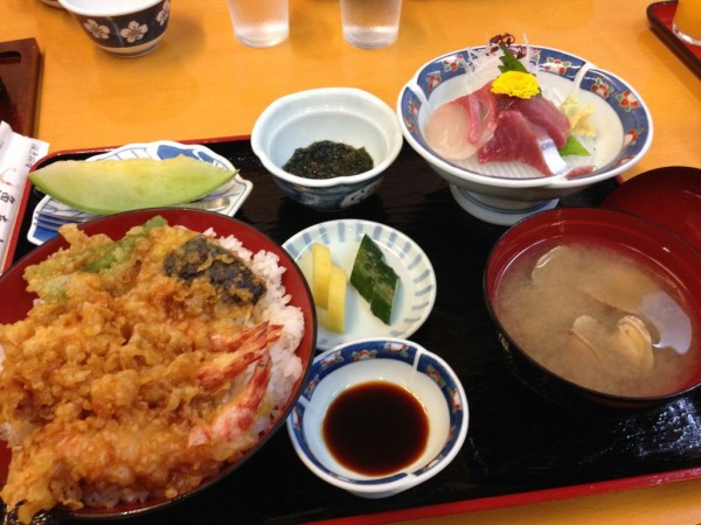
Input: Depth-wise, which is further back, the melon slice at (130, 183) or the small condiment dish at (386, 371)?
Output: melon slice
Input: Does the width of the small condiment dish at (386, 371) exceed 5cm? Reply YES or NO.
Output: YES
Input: distance camera the sashimi bowl at (512, 138)
(in cm) Leave out the unit.
Output: 47.1
